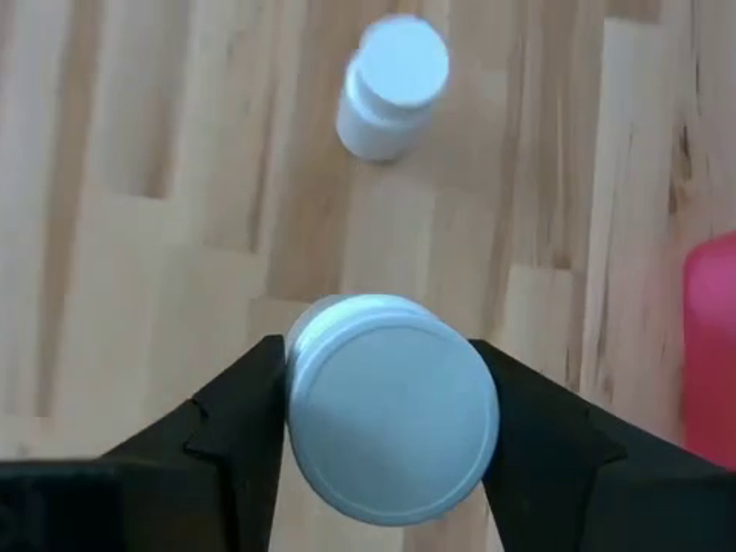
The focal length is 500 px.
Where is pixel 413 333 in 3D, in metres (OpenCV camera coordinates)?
(0.007, 0.010, 0.083)

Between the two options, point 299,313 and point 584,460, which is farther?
point 299,313

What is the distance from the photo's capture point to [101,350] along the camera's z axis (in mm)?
233

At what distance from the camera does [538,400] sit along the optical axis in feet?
0.256

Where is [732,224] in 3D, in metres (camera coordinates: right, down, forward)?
(0.203, -0.029, 0.288)

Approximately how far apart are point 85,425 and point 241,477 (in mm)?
208

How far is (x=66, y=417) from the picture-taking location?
229 mm

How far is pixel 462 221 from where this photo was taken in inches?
10.42

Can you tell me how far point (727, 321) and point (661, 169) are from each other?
0.291 feet

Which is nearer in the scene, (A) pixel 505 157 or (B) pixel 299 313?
(B) pixel 299 313

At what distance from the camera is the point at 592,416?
0.074 metres

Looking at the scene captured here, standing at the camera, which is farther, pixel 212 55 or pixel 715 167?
pixel 715 167

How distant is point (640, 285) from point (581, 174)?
0.225 feet

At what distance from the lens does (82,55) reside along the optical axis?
24.0 cm

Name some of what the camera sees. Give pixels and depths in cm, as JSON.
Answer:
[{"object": "white pill bottle", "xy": [391, 407], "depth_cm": 8.2}, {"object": "wooden table", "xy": [88, 230], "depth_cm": 23.6}]

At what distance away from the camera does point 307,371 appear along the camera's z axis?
0.081 metres

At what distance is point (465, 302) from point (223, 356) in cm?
12.7

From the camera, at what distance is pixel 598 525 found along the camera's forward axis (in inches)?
2.41
